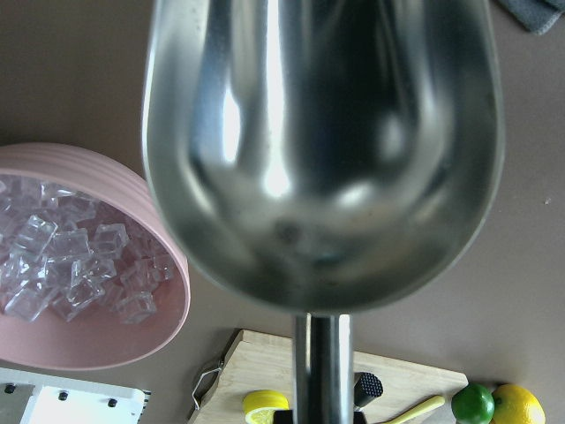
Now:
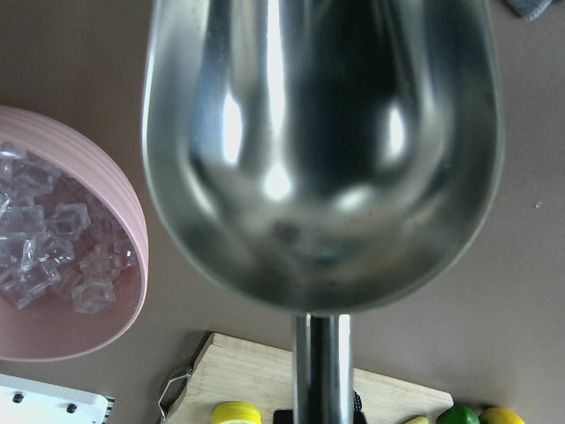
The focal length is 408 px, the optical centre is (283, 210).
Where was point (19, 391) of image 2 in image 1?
[64, 390]
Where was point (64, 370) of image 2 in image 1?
[103, 369]
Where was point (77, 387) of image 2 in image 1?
[116, 383]
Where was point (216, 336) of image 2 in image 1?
[245, 332]
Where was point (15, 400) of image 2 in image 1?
[60, 398]
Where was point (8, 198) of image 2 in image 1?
[56, 225]
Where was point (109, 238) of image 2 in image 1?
[148, 254]
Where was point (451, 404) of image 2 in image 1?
[466, 383]
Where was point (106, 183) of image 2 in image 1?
[150, 212]
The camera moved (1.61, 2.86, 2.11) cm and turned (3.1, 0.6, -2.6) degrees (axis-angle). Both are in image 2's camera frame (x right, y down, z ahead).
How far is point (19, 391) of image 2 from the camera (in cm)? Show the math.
Match in image 1: (64, 390)
Lens distortion: small
Without the rotation = (64, 390) rotated by (-3.1, -0.6, 2.6) degrees = (44, 408)
Shift in x = 44 - 19 = 25 px
Pixels from centre = 44 - 283 = -239 px
Depth = (focal length · move right - pixels from centre · move ahead) / shift = (408 · 1.61 - (-239) · 2.11) / 25 = (656.88 - (-504.29)) / 25 = 1161.17 / 25 = 46.4 cm
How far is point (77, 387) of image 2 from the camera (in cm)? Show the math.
Match in image 1: (116, 383)
Lens distortion: small
Without the rotation = (116, 383) rotated by (-3.1, -0.6, 2.6) degrees = (98, 402)
Shift in x = 98 - 77 = 21 px
Pixels from centre = 98 - 283 = -185 px
Depth = (focal length · move right - pixels from centre · move ahead) / shift = (408 · 1.61 - (-185) · 2.11) / 21 = (656.88 - (-390.35)) / 21 = 1047.23 / 21 = 49.9 cm
